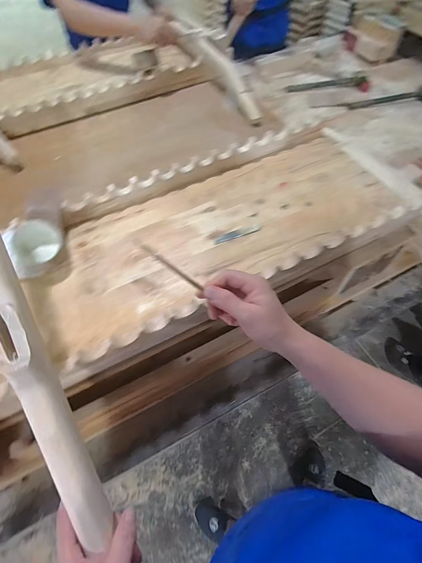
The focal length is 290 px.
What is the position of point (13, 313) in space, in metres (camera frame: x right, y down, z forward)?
(-0.186, 0.030, 0.275)

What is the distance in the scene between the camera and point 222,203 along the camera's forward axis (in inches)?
25.44

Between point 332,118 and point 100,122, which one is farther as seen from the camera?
point 332,118

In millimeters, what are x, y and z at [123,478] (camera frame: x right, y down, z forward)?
(-346, 777, 1153)

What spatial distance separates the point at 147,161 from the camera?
761mm

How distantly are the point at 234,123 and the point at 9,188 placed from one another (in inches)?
24.15

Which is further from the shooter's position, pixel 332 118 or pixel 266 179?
pixel 332 118

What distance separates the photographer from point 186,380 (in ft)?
2.041

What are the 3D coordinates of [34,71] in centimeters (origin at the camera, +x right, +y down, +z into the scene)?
(-59.9, -71.1, 99.3)

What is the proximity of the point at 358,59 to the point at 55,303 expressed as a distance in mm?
1544

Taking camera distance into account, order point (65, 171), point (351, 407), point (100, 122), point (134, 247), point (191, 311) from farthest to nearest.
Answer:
1. point (100, 122)
2. point (65, 171)
3. point (134, 247)
4. point (191, 311)
5. point (351, 407)

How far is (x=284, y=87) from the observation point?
117.2cm

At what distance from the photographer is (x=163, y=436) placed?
1.890 ft

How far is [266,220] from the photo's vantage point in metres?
0.608

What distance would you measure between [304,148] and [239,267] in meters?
0.381

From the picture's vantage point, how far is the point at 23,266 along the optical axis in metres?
0.549

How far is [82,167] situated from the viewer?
0.754 meters

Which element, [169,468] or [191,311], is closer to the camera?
[191,311]

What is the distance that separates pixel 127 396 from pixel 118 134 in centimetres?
70.7

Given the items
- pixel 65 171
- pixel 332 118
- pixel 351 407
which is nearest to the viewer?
pixel 351 407

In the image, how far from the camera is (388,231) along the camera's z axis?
0.572m

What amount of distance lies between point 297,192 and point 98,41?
36.60 inches

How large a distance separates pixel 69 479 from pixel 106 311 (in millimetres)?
277
